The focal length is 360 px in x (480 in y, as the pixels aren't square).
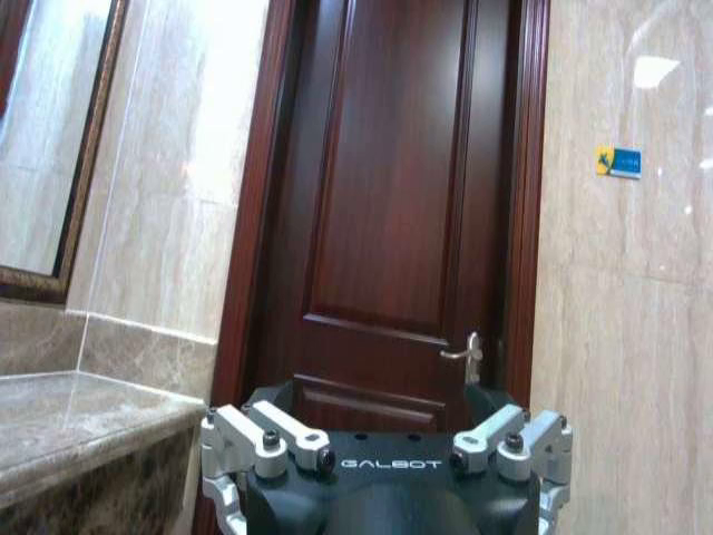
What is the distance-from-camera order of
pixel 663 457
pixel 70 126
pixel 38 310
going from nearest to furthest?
pixel 38 310 < pixel 663 457 < pixel 70 126

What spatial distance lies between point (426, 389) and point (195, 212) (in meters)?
0.766

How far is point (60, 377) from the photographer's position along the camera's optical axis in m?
0.852

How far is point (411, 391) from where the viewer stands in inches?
40.48

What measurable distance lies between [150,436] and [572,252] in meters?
1.047

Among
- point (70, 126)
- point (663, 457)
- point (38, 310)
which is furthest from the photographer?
point (70, 126)

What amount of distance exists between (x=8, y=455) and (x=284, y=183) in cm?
78.4

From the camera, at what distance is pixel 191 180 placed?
105.2 cm

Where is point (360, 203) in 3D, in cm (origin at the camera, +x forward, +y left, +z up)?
(110.0, 0.6, 15.6)

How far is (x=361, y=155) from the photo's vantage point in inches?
44.04

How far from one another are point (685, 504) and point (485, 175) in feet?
2.606

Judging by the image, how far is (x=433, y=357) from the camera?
3.401 feet

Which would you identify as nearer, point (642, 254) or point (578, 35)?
point (642, 254)

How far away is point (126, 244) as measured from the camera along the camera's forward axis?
1.022 m

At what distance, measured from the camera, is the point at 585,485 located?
888mm

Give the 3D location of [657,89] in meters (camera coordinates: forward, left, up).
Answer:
(1.013, -0.835, 0.385)

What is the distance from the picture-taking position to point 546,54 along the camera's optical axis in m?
1.032

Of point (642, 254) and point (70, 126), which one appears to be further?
point (70, 126)

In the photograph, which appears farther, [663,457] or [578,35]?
[578,35]

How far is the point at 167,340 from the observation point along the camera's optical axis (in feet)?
3.148

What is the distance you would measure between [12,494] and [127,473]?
0.856 feet

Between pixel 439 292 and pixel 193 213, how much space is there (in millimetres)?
736

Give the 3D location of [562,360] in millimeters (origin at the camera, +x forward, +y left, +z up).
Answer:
(928, -517, -173)
